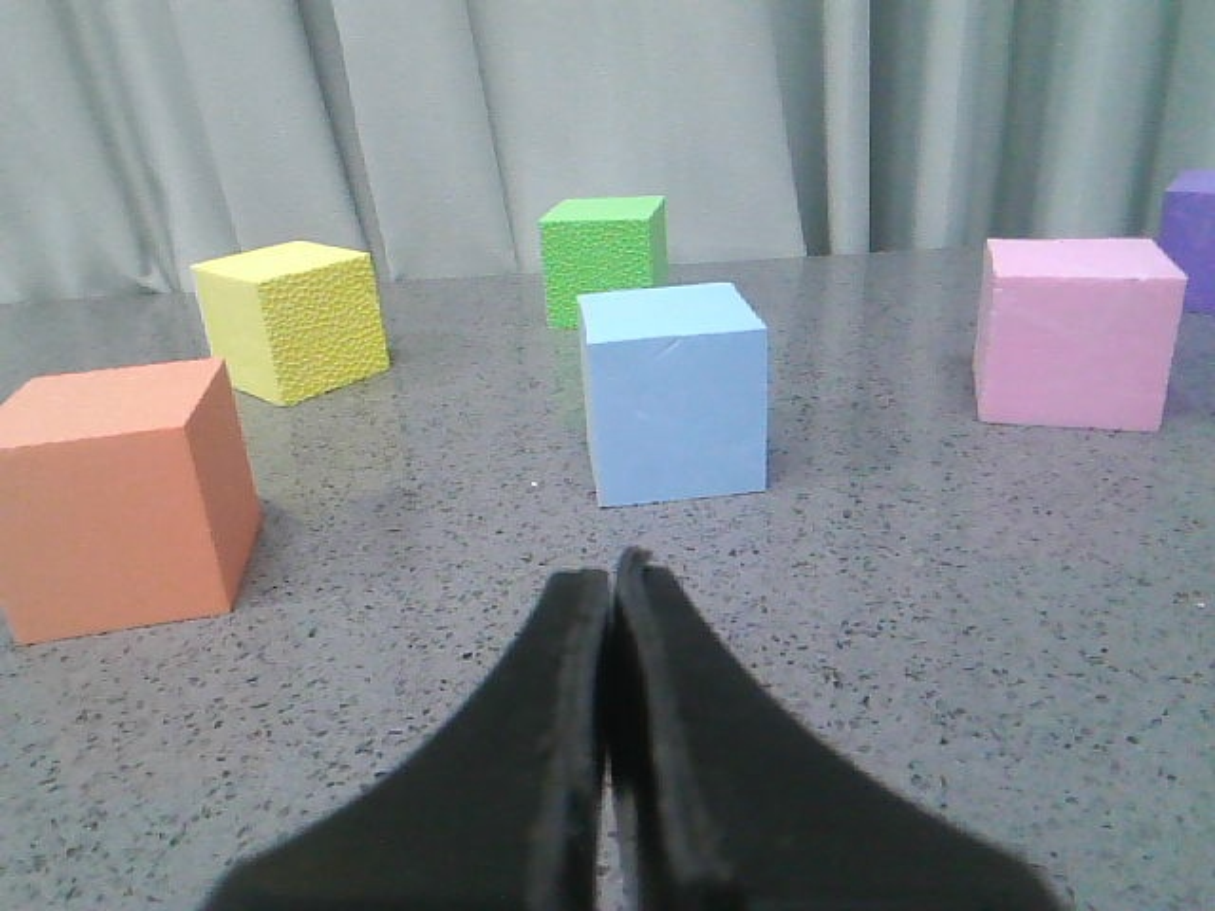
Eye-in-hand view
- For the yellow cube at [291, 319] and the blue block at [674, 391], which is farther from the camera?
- the yellow cube
